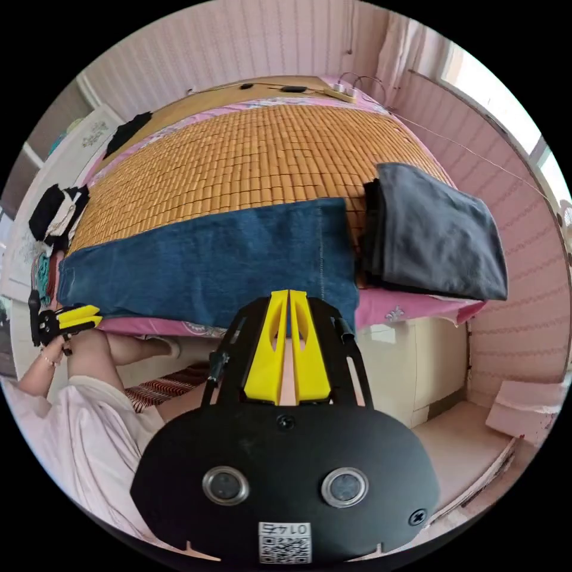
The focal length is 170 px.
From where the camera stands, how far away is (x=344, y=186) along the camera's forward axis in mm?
360

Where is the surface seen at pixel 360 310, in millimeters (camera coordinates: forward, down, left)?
(320, 36, -148)

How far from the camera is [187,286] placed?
32.5cm

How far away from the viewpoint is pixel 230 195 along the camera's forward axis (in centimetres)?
38.0

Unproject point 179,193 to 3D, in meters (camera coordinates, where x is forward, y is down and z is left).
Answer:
(0.393, -0.296, 0.322)

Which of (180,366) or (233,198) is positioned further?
(180,366)

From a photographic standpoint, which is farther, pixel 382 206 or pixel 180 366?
pixel 180 366

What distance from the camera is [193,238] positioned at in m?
0.338

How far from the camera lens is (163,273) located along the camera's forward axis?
0.332 meters

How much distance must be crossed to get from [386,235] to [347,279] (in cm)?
10.7

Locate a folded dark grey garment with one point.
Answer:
(438,236)

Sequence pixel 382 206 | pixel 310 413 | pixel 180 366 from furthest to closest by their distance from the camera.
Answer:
pixel 180 366 → pixel 382 206 → pixel 310 413

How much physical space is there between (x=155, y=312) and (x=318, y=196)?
474 mm

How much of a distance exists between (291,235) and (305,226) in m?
0.036

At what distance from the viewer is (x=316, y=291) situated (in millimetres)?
303

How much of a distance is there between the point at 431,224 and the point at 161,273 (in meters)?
0.567

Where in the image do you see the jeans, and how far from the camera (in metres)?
(208, 261), 0.328 metres

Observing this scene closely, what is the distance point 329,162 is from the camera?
384 mm

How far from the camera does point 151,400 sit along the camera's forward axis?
32.4cm
